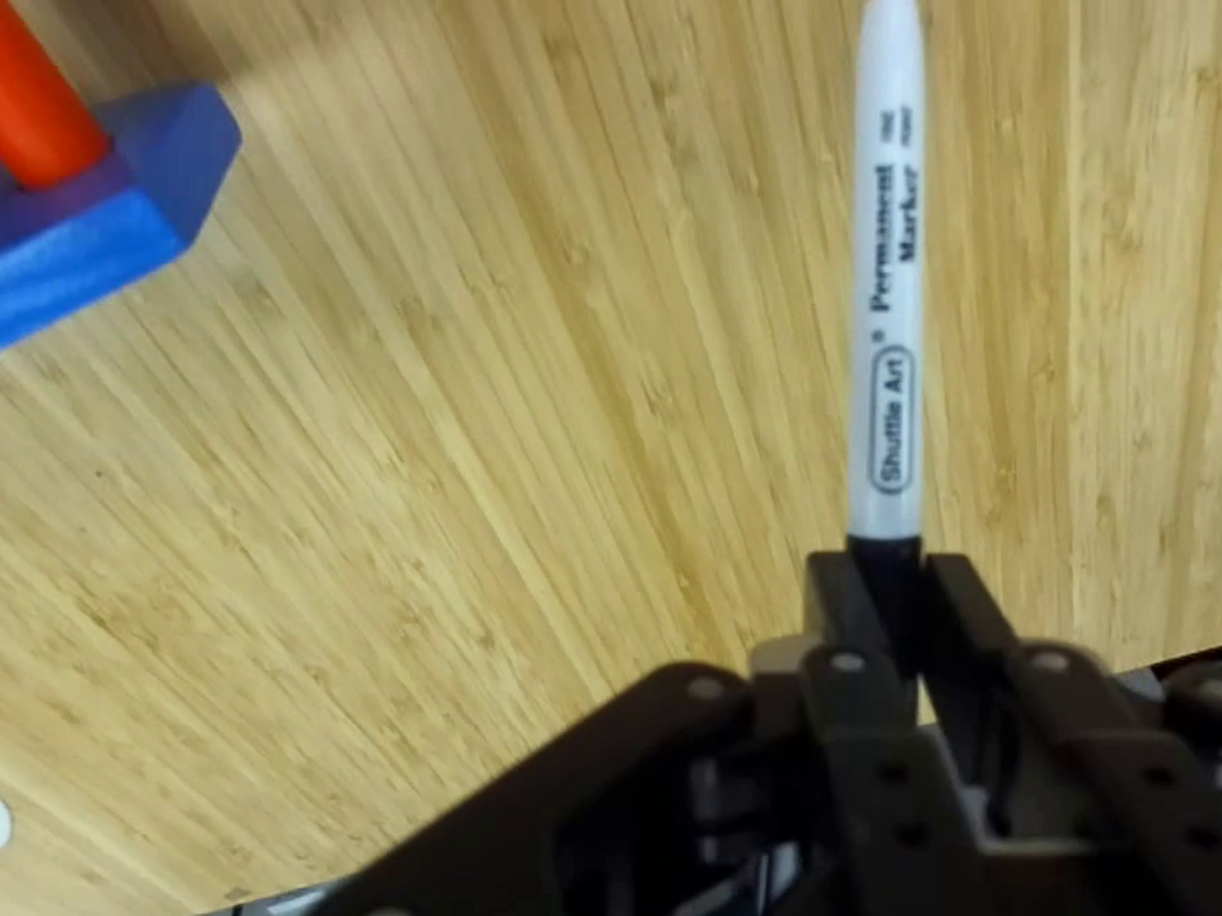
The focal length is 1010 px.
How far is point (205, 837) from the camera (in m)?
0.485
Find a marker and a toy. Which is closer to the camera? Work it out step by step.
Marker: at (888, 303), depth ≈ 15.1 cm
Toy: at (17, 274), depth ≈ 18.2 cm
Compare the depths: 15.1 < 18.2
Closer: marker
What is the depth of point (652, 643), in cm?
43.2
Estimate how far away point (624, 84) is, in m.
0.272
